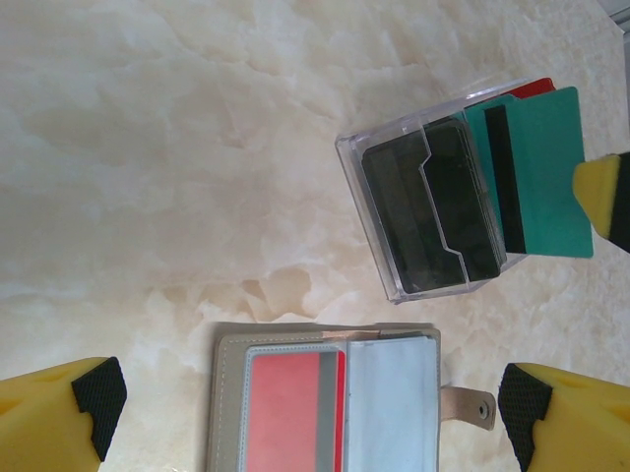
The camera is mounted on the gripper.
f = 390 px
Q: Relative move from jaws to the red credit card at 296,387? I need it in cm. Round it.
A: 1 centimetre left, 7 centimetres down and 7 centimetres forward to reach the red credit card at 296,387.
